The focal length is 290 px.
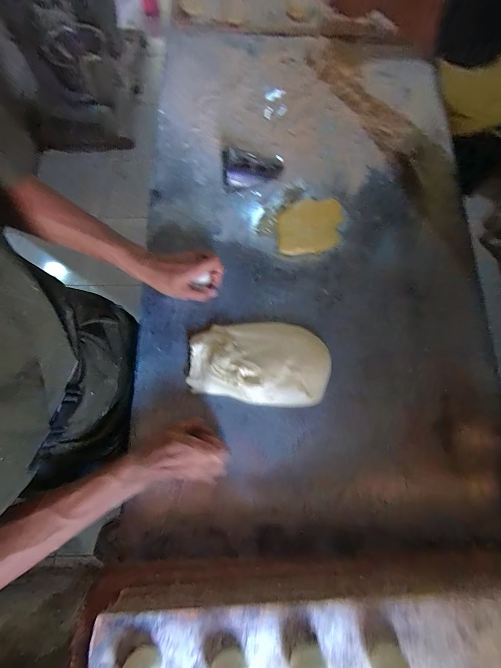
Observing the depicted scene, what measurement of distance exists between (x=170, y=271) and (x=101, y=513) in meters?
0.35

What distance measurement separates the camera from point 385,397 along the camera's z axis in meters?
0.50

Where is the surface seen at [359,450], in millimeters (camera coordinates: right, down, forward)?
(185, 198, 487)

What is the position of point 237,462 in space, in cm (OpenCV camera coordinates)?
(-2.1, 20.0, 44.7)

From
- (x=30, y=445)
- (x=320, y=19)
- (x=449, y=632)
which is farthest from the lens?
(x=320, y=19)

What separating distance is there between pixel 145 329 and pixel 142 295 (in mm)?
63

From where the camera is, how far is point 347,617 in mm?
336

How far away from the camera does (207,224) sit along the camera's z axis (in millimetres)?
569

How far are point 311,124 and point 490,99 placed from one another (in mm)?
476

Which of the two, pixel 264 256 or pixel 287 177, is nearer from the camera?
pixel 264 256

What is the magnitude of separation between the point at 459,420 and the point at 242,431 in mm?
372

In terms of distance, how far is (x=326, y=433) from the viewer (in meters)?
0.48

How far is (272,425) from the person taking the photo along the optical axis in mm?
472

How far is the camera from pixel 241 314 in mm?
522

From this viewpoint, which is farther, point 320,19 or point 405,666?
point 320,19

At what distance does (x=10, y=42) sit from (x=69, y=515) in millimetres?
2399

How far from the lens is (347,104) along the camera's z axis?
0.65 m

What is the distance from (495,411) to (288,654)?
468 mm

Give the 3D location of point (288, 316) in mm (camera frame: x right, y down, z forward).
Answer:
(68, -32, 522)

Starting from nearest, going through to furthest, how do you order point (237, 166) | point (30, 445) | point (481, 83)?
point (30, 445)
point (237, 166)
point (481, 83)

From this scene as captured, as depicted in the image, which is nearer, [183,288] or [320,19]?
[183,288]

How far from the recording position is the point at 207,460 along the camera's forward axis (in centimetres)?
40.3

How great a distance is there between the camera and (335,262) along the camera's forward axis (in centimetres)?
54.5
